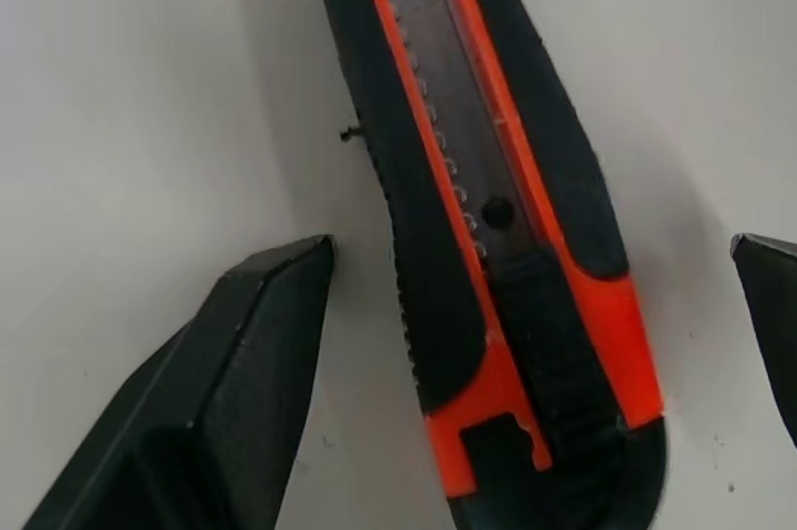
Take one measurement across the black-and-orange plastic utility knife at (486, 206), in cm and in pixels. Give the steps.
Actual span ~ 3.4 cm
Edges: (392, 230), (604, 178)
Span in pixels = sqrt((604 - 392)**2 + (230 - 178)**2) = 218 px
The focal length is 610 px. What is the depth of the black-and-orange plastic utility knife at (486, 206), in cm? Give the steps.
Distance = focal length * actual span / span in pixels = 610 * 3.4 / 218 = 9.5 cm
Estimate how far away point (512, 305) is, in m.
0.089
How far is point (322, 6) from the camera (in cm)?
10.7
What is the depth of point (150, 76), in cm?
10.2
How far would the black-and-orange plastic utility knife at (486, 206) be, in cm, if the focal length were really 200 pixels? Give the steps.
Distance = focal length * actual span / span in pixels = 200 * 3.4 / 218 = 3.1 cm
